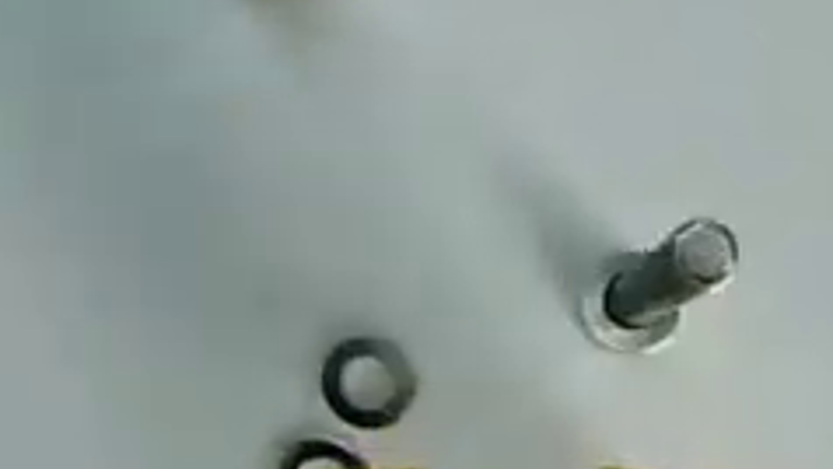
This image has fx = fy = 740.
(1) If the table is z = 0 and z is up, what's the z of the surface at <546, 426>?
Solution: about 0.0 cm
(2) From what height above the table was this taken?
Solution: about 15.0 cm
